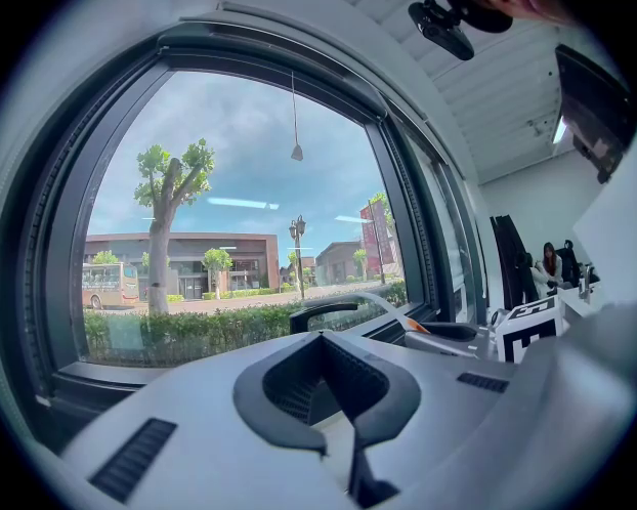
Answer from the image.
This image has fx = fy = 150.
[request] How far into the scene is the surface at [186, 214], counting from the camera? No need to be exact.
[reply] Roughly 22 centimeters.
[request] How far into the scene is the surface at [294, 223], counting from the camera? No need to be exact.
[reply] Roughly 32 centimeters.
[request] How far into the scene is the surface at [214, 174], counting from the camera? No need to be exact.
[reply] Roughly 25 centimeters.
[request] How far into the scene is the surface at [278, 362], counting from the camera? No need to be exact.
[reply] Roughly 7 centimeters.
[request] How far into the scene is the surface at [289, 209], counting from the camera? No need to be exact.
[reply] Roughly 32 centimeters.
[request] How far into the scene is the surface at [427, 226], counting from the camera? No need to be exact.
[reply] Roughly 42 centimeters.
